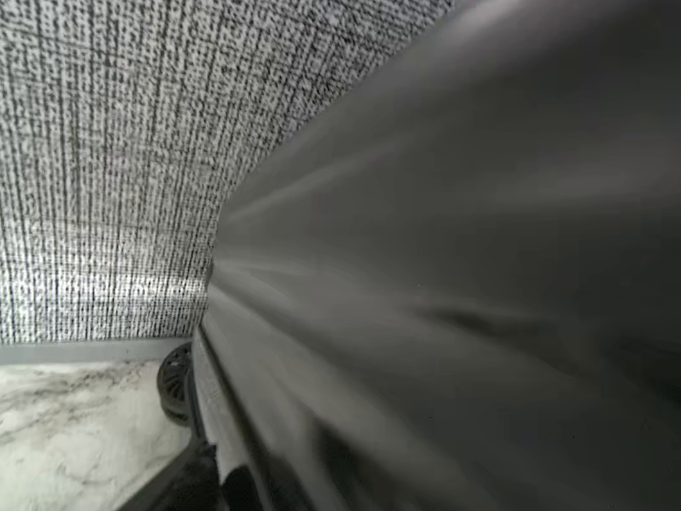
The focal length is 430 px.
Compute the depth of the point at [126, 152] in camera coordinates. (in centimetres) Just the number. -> 27.3
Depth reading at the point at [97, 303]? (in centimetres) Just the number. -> 37.0
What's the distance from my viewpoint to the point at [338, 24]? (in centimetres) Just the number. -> 22.8
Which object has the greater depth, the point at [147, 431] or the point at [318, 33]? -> point at [147, 431]
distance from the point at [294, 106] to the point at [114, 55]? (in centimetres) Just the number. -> 9.4
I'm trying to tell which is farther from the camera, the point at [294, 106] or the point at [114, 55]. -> point at [294, 106]
